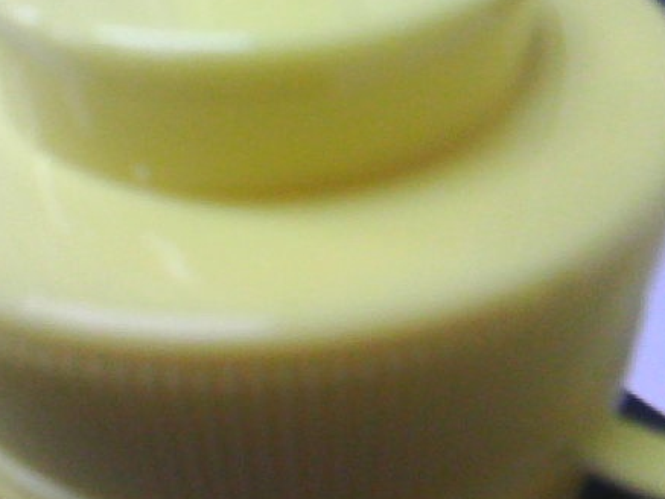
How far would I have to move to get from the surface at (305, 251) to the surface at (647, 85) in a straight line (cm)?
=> 5.3 centimeters.
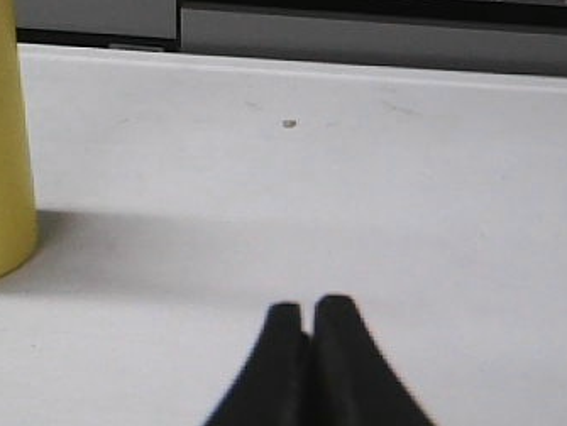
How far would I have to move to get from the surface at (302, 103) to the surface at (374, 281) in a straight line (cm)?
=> 17.5 centimeters.
